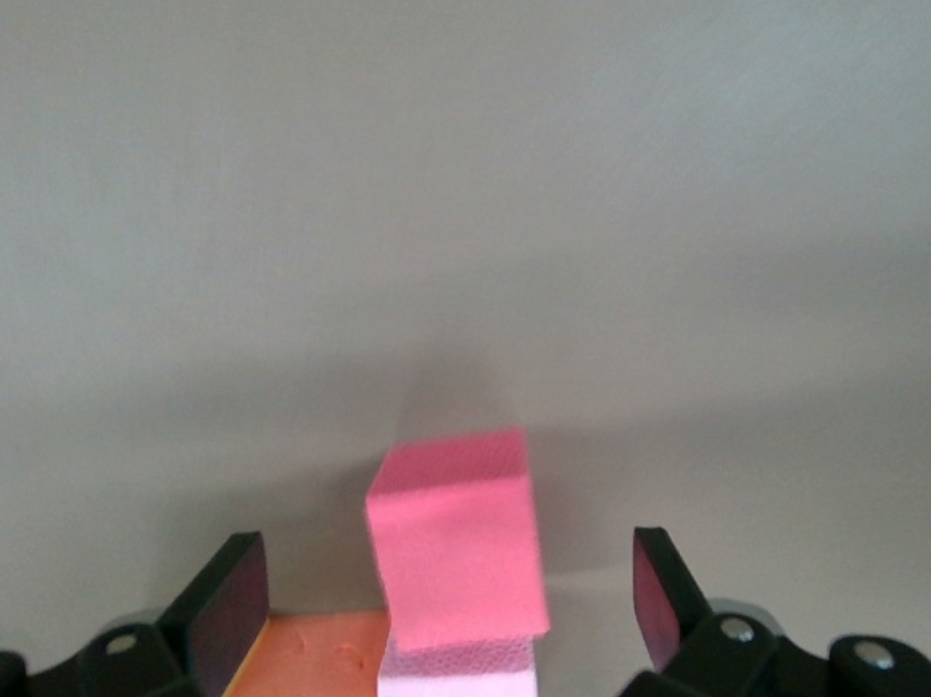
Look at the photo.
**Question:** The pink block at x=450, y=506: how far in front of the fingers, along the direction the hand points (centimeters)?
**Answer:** Approximately 5.0 centimeters

